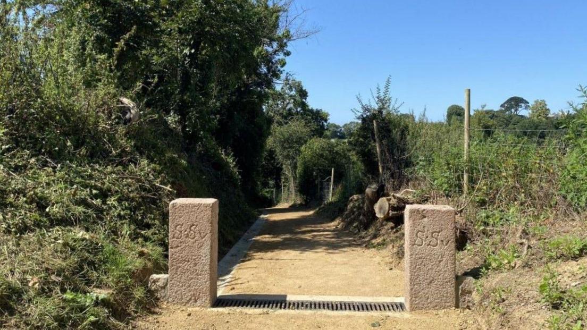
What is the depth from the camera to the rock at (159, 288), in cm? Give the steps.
Edge pixels: (161, 273), (161, 300)
Physical size across the view ≈ 29.6 cm
Apparent size = 300 − 273 = 27 px
Focal length ≈ 420 px
Depth = focal length × physical size ÷ apparent size = 420 × 29.6 ÷ 27 = 460.4 cm
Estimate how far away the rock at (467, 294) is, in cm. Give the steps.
Edge pixels: (466, 275), (465, 308)
Physical size across the view ≈ 34.9 cm
Apparent size = √((466 − 465)² + (308 − 275)²) = 33 px
Depth = focal length × physical size ÷ apparent size = 420 × 34.9 ÷ 33 = 444.2 cm
